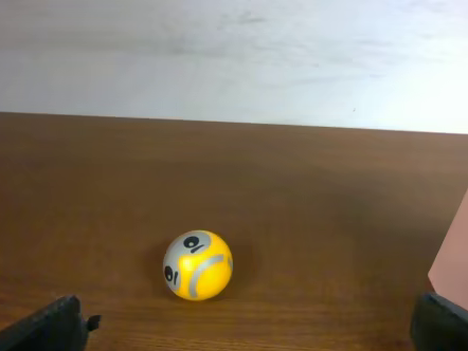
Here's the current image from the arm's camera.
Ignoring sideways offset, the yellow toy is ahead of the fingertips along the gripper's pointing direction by 15.1 cm.
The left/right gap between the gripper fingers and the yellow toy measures 4.3 cm left.
